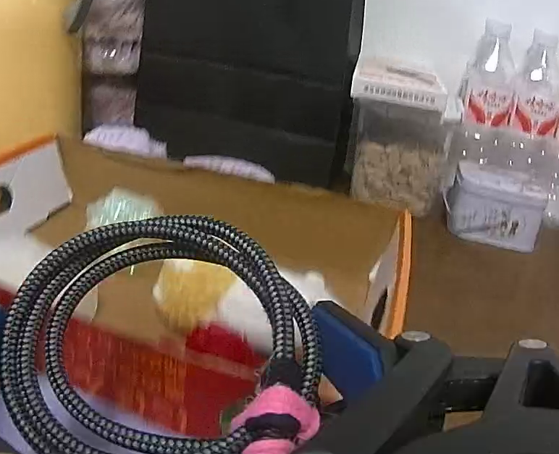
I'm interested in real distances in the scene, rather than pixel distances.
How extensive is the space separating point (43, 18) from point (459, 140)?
1.583 ft

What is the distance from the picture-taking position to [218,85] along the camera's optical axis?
60.8 cm

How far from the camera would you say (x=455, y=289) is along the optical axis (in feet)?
1.53

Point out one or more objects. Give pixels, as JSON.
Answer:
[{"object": "coiled cable", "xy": [162, 331]}]

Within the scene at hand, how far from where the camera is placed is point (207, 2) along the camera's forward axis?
0.58m

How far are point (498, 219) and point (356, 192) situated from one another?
0.16 meters

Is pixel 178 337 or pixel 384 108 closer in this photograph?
pixel 178 337

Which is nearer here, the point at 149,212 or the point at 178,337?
the point at 178,337

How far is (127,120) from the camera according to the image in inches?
26.62

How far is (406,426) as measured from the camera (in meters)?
0.07

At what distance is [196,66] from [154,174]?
0.671 feet

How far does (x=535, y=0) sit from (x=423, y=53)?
0.540 feet

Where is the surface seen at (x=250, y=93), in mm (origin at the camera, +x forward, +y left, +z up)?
(600, 31, 151)

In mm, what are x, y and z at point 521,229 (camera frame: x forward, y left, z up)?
(550, -267, -8)

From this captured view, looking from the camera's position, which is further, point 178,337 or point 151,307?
point 151,307

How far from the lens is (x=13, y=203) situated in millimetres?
419

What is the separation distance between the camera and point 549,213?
24.72 inches

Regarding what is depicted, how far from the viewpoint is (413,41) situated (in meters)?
0.64
